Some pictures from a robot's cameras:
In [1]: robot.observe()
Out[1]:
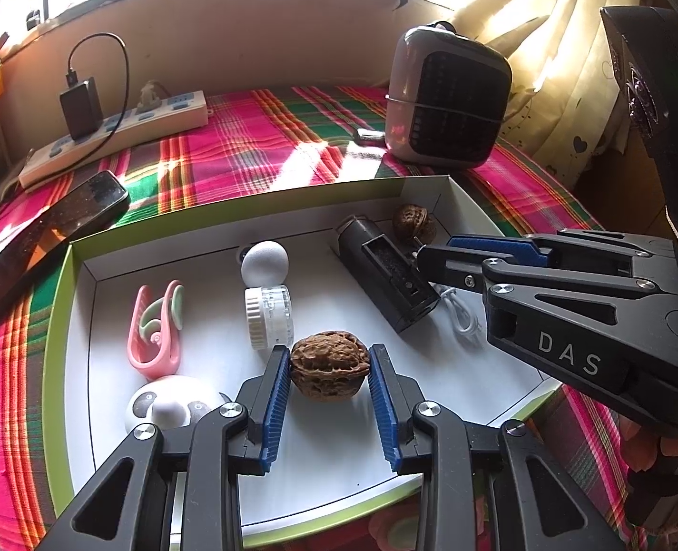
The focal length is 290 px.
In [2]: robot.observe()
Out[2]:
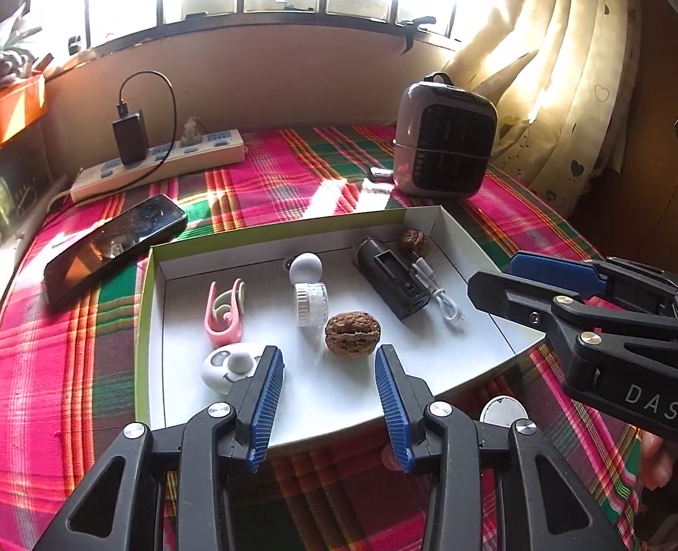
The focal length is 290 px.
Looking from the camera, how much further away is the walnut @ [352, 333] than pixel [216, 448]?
10.0 centimetres
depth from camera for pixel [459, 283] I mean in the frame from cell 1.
11.9 centimetres
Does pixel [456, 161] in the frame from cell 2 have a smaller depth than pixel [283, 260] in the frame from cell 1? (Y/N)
N
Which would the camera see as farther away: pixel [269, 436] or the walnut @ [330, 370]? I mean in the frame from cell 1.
The walnut @ [330, 370]
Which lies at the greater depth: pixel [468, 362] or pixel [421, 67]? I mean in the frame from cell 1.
Pixel [421, 67]
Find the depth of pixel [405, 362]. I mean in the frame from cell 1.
13.5 centimetres
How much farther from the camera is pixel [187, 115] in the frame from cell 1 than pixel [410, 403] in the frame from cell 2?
16.8 centimetres
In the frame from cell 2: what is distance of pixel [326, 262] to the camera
22.9 centimetres
